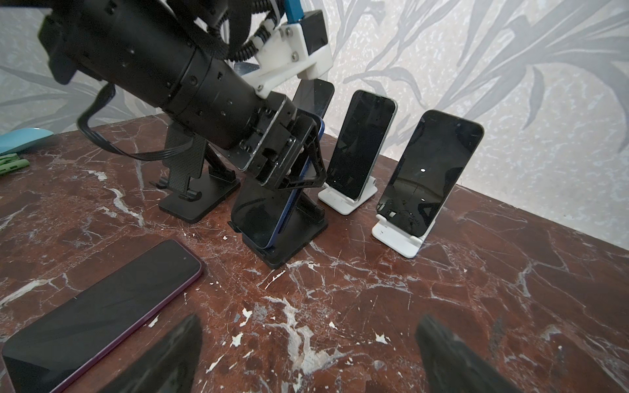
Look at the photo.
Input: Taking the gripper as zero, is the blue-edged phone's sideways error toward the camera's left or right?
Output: left
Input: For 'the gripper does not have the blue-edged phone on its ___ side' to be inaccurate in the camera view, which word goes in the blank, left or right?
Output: left
